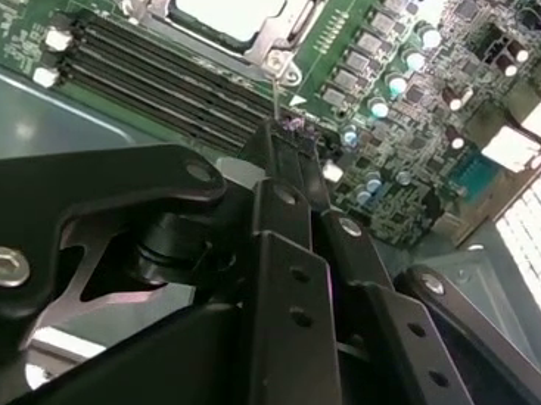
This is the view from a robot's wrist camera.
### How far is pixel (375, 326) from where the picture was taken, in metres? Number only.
0.095

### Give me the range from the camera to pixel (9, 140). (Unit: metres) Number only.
0.248

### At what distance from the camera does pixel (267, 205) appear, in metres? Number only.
0.116

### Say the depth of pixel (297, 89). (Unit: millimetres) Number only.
290

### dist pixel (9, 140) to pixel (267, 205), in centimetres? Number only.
17.7

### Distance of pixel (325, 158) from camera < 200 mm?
nope

